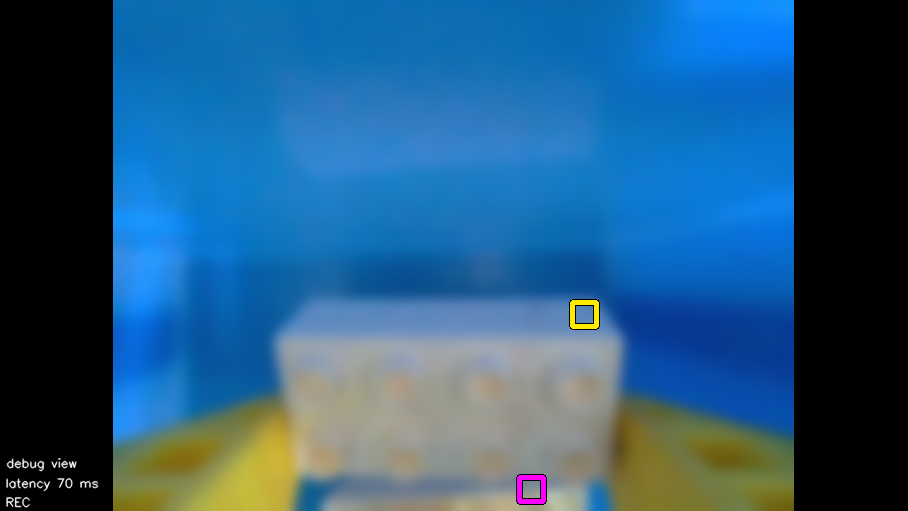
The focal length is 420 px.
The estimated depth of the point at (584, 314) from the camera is 8 cm.
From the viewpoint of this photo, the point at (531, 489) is 10 cm away.
